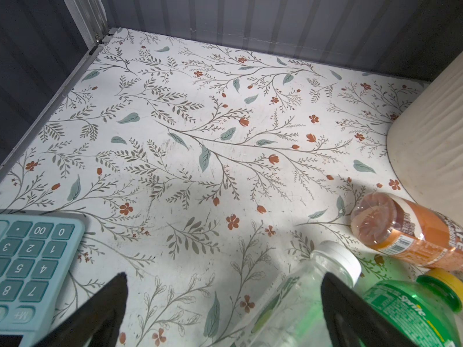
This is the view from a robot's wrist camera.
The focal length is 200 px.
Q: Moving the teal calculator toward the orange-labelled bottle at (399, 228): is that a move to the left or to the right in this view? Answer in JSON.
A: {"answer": "right"}
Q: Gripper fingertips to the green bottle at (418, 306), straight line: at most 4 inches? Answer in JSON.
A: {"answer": false}
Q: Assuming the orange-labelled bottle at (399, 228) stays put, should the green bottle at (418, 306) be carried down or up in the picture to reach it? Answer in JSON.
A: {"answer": "up"}
